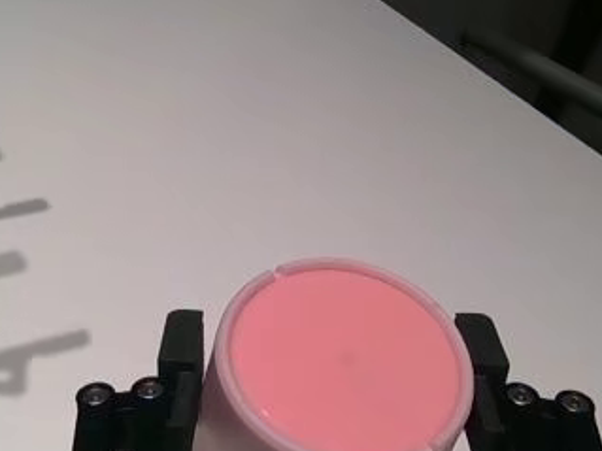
foreground pick, the point at column 146, row 417 vs the point at column 446, row 66	point at column 146, row 417
the point at column 418, row 153 camera range (cm)	40.7
distance camera to the point at column 463, row 10 (cm)	73.8
